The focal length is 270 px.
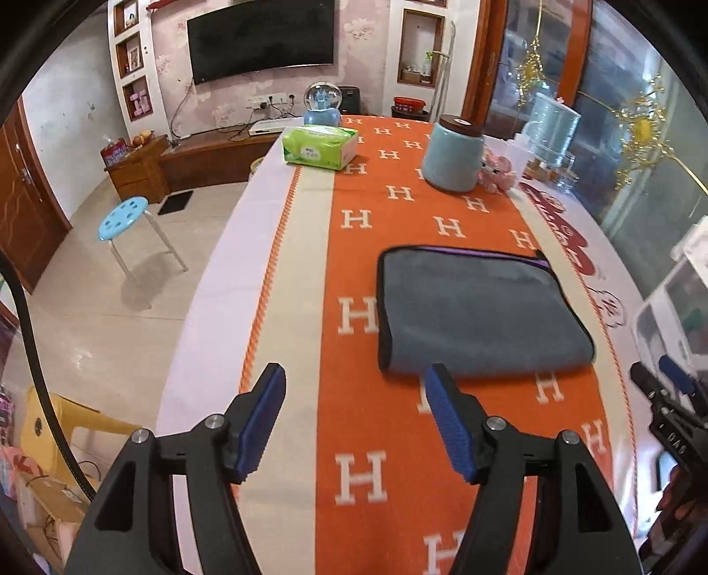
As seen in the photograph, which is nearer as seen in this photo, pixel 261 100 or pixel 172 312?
pixel 172 312

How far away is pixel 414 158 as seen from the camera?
56.1 centimetres

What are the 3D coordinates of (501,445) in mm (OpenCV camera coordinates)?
(43, 43, 63)

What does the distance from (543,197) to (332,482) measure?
28.82 inches

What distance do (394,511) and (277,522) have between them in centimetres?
10.5

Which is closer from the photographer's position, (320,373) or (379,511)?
(379,511)

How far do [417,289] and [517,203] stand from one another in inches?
15.23

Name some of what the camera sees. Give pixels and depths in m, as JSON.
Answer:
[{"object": "blue stool", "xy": [124, 219], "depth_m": 0.882}, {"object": "grey towel", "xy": [480, 312], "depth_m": 0.299}, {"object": "pink toy", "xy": [498, 170], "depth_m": 0.466}, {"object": "snow globe", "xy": [322, 106], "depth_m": 0.569}, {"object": "green tissue pack", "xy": [321, 147], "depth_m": 0.468}, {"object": "light blue jar", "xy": [452, 153], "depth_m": 0.414}]

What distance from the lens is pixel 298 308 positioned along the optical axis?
0.31 m

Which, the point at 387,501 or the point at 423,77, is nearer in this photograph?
the point at 387,501

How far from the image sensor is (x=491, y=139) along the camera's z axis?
0.75 meters

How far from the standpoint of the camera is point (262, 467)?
0.20 metres

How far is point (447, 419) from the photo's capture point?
0.09 m

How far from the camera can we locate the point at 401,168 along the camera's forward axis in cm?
52.5

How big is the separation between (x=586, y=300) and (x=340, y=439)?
1.460 feet

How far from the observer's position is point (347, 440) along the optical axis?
226 mm

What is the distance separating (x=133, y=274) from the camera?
51.49 inches

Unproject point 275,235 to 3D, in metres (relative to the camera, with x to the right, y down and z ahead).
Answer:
(-0.113, -0.095, 0.383)
